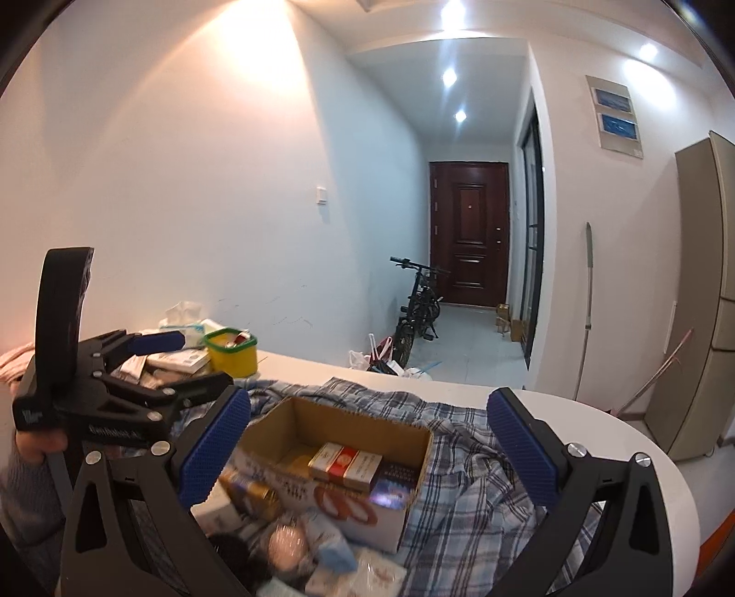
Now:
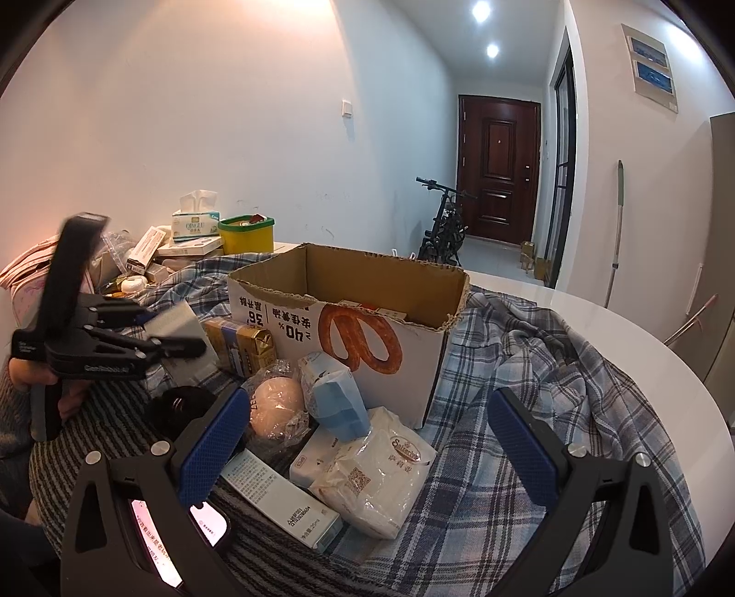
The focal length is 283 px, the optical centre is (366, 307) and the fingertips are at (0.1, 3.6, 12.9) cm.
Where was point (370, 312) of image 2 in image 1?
[352, 484]
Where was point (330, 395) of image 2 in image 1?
[330, 553]
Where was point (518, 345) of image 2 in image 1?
[479, 468]
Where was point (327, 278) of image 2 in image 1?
[313, 427]
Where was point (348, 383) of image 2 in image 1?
[342, 546]
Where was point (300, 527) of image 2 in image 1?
out of view
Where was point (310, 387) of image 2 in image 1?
[314, 542]
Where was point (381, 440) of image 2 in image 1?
[367, 571]
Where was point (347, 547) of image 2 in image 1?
out of view
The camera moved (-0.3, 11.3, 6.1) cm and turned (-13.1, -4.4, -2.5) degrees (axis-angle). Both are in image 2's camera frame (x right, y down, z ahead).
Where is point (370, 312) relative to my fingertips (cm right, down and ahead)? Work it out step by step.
Same point in image 1: (352, 484)
Lens distortion: too large to triangulate
Depth ≈ 18.7 cm
Right of the camera = (x − centre x) × depth ÷ focal length = (370 − 366) × 18.7 ÷ 283 = 0.3 cm
Down from the camera = (y − centre y) × depth ÷ focal length = (312 − 307) × 18.7 ÷ 283 = 0.3 cm
Offset = (right, down, depth) − fingertips = (0.3, 0.3, 18.7) − (0.1, 3.6, 12.9) = (0.2, -3.3, 5.8) cm
Between the fingers? no
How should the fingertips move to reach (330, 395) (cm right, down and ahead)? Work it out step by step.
Same point in image 1: (330, 553)
Lens distortion: too large to triangulate
Depth ≈ 15.1 cm
Right of the camera ≈ -1.9 cm
Down from the camera ≈ 4.9 cm
Offset = (right, down, depth) − fingertips = (-1.9, 4.9, 15.1) − (0.1, 3.6, 12.9) = (-2.0, 1.3, 2.2) cm
Between the fingers? no
